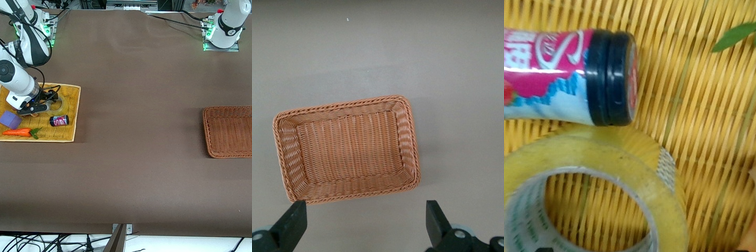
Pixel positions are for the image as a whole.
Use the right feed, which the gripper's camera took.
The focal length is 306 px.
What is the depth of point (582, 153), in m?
0.139
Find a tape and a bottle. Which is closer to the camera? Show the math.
Tape: at (582, 228), depth ≈ 21.0 cm
Bottle: at (546, 74), depth ≈ 13.8 cm
Depths: 13.8 < 21.0
Closer: bottle
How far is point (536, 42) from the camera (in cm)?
14.1
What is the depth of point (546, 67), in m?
0.137
